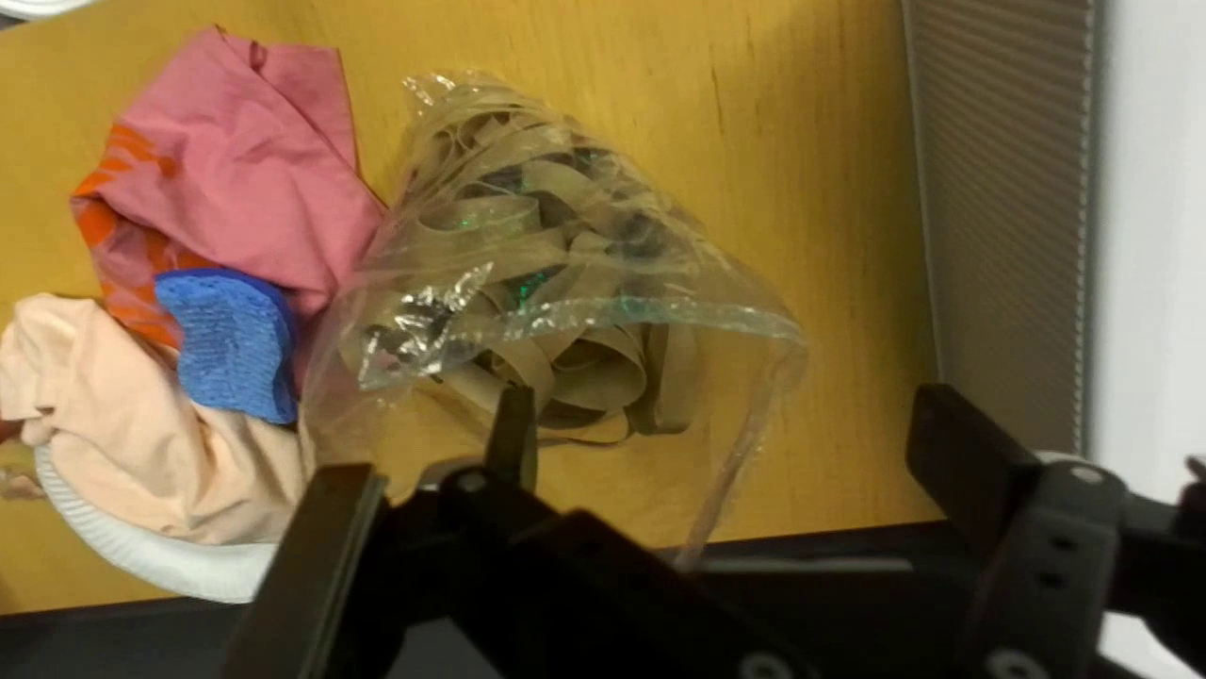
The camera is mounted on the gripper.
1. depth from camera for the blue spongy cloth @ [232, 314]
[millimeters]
Seen from the camera, the blue spongy cloth @ [232, 314] lies at a depth of 363 millimeters.
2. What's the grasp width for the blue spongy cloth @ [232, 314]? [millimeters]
For the blue spongy cloth @ [232, 314], the width is 65 millimeters.
